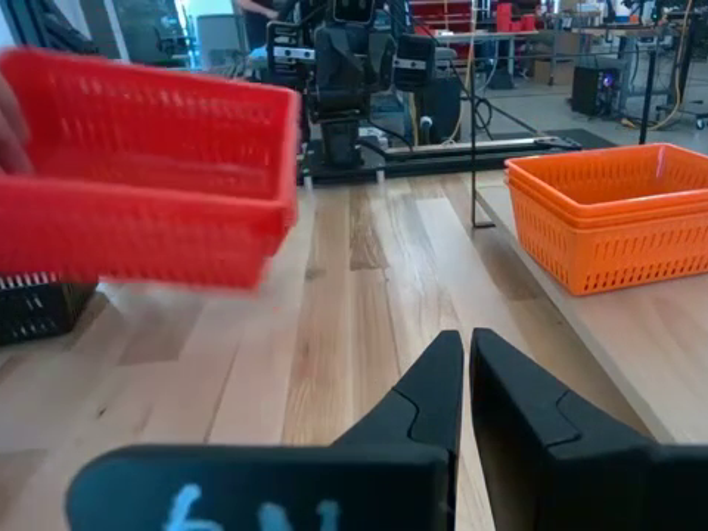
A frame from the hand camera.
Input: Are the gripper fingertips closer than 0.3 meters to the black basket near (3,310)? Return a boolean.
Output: False
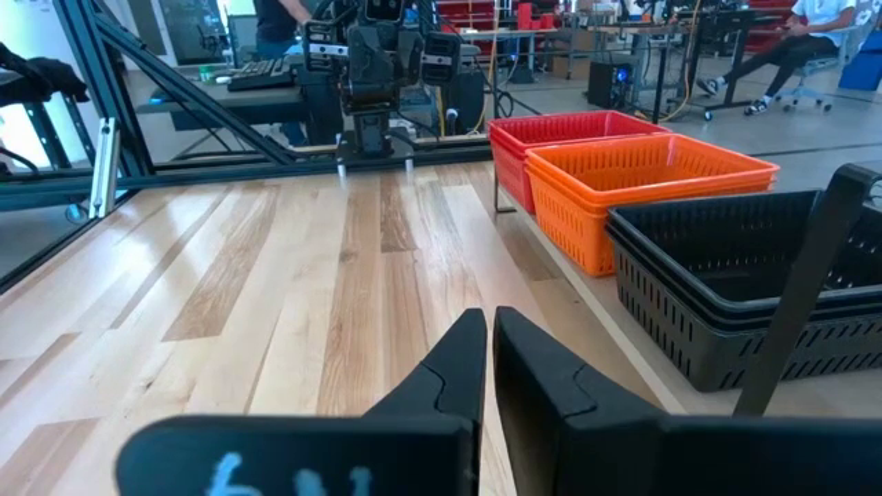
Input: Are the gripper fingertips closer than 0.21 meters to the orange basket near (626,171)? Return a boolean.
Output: False
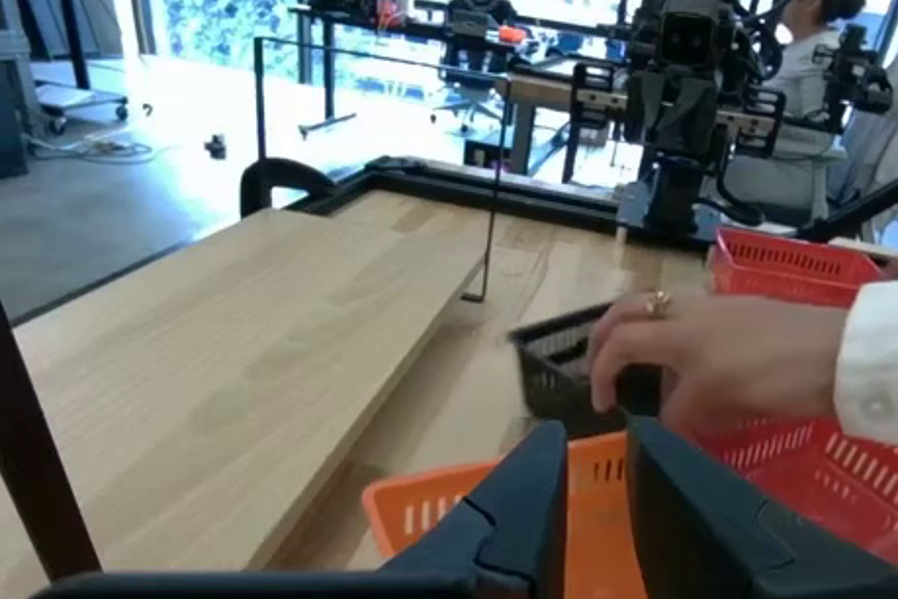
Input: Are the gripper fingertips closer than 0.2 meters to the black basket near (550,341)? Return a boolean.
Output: False
